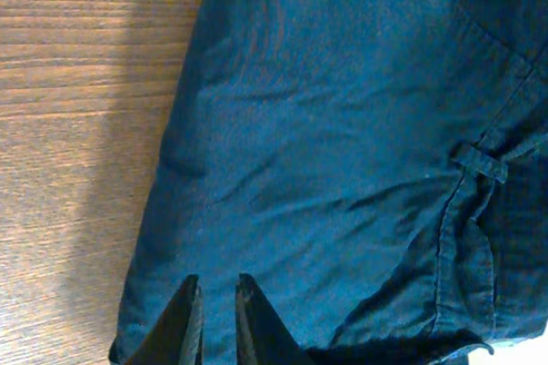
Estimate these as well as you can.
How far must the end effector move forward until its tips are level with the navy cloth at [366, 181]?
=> roughly 10.6 cm
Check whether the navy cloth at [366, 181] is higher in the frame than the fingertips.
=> yes
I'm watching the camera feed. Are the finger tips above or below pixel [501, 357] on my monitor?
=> above
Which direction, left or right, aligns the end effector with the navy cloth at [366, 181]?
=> right
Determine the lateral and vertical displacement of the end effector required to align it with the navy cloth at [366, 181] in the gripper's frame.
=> right 8.1 cm, then down 2.5 cm
